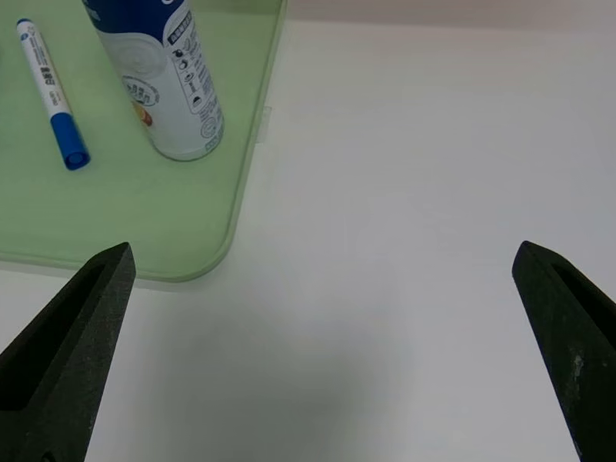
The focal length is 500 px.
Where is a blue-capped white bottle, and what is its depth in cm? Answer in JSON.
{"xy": [147, 31], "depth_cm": 23.2}
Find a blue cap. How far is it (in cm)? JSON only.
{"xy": [75, 154], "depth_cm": 32.7}
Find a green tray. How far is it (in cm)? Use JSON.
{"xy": [0, 206], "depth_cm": 32.7}
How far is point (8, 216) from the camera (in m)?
0.323
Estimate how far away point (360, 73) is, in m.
0.346
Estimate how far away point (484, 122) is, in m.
0.320
